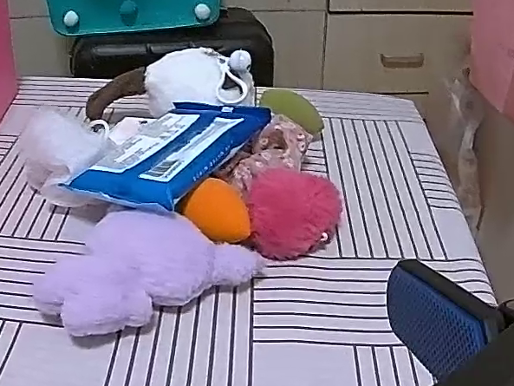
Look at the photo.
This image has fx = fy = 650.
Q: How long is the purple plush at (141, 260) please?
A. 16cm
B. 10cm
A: B
